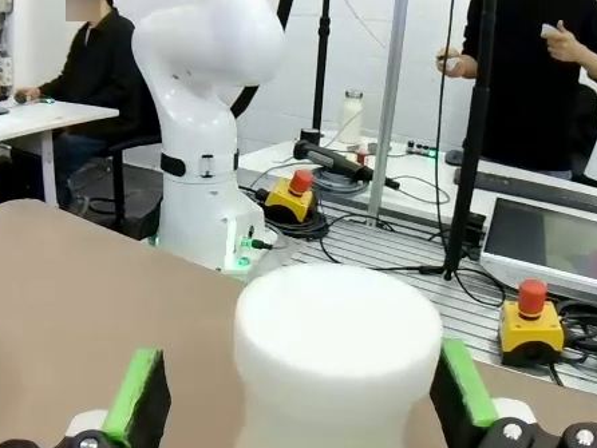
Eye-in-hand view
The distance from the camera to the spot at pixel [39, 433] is 25.6 cm.
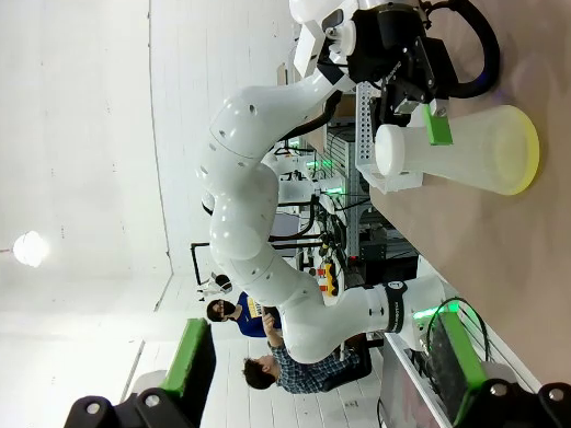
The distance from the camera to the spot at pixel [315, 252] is 256.5 cm.
